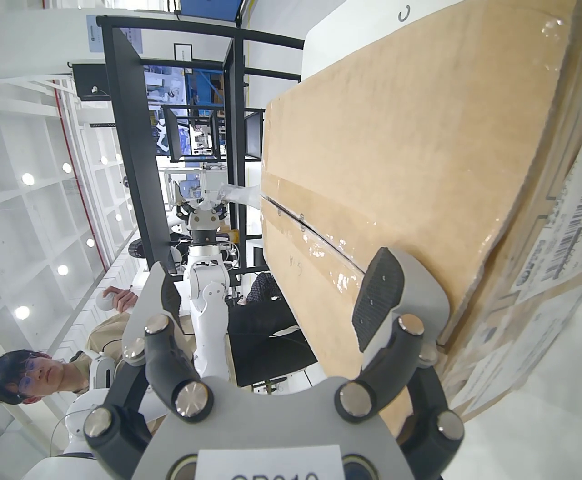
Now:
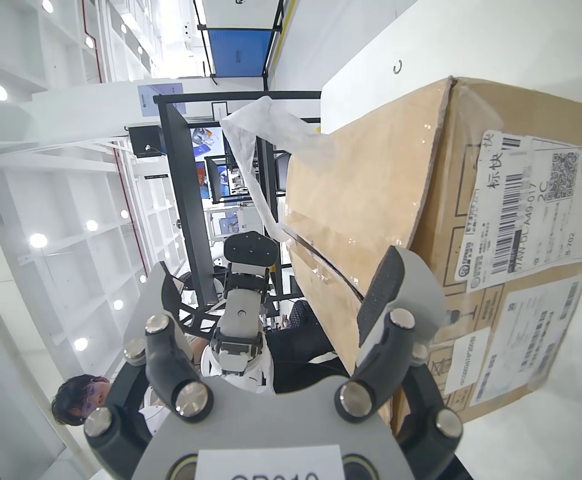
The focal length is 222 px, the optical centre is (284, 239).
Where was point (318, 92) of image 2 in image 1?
[301, 41]
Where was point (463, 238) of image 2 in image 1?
[540, 234]
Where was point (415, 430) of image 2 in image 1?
on the gripper
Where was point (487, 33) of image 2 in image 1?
out of view
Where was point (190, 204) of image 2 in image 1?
[142, 161]
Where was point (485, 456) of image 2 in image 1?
hidden
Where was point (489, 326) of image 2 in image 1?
[512, 339]
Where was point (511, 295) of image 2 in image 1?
[543, 304]
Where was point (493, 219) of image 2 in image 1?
[571, 209]
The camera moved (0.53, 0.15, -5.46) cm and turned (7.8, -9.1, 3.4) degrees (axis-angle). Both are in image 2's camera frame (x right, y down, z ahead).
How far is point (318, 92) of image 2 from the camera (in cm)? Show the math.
Same point in image 1: (301, 41)
Lens distortion: too large to triangulate
Estimated depth ≈ 75.8 cm
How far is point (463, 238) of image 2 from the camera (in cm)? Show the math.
Same point in image 1: (540, 234)
Lens distortion: too large to triangulate
Estimated depth ≈ 10.8 cm
